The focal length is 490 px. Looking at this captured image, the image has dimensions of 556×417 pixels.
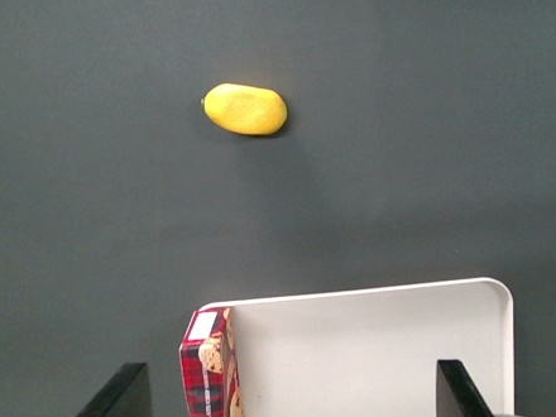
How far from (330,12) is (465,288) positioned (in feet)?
1.131

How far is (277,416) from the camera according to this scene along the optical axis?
60.4 centimetres

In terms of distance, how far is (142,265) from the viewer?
0.580 metres

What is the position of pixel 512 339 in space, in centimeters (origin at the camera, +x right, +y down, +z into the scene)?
(27.9, 15.6, 55.8)

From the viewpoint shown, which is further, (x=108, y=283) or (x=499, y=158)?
(x=108, y=283)

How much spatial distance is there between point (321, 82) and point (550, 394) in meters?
0.469

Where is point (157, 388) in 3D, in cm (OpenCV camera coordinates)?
(-14.5, 21.8, 61.0)

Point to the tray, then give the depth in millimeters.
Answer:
[359, 384], 587 millimeters

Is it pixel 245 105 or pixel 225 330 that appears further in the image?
pixel 225 330

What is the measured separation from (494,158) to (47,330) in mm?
554

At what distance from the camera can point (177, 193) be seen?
559 millimetres

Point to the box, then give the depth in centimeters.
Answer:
[212,402], 50.4 centimeters

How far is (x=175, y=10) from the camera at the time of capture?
52.0 cm

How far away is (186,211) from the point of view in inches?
22.15

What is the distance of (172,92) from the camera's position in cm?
53.7

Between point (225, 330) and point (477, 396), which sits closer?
point (477, 396)

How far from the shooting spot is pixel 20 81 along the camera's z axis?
54.8 centimetres

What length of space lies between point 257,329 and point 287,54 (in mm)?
313

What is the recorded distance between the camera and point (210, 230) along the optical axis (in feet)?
1.853
